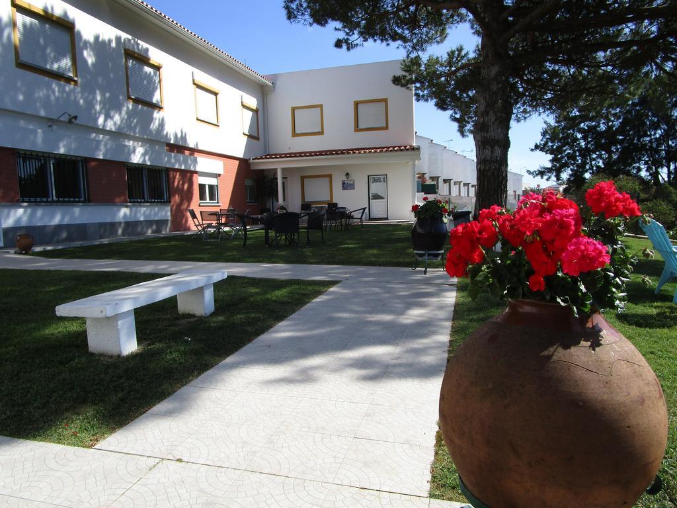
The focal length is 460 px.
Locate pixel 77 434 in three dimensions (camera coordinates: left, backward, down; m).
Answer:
(1.36, -2.37, 0.93)

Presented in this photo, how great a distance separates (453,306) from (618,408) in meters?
3.68

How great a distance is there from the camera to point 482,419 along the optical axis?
1.42 metres

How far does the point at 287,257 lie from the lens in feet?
29.6

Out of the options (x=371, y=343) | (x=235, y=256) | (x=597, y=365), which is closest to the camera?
(x=597, y=365)

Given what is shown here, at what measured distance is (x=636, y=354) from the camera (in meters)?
1.48

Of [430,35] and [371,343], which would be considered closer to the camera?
[371,343]

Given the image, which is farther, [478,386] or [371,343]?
[371,343]

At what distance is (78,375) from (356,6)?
9.36 meters

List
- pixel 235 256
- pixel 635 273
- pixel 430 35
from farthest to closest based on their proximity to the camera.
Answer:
pixel 430 35
pixel 235 256
pixel 635 273

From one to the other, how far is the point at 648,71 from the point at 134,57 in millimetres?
14121

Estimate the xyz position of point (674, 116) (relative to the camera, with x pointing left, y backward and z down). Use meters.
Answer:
(-17.83, -24.23, -7.31)

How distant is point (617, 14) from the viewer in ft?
27.5

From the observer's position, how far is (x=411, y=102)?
795 inches

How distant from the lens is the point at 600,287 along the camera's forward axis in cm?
151

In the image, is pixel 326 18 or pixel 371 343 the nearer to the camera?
pixel 371 343

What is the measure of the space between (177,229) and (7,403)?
46.5 ft

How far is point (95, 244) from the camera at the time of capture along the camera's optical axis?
1182 cm

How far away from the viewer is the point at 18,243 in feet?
33.0

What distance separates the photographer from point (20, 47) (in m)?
10.5

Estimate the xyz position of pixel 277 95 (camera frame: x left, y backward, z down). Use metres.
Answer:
(2.90, -21.64, -7.50)

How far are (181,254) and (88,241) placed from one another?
4.21 m

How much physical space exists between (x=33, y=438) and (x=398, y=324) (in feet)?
9.63
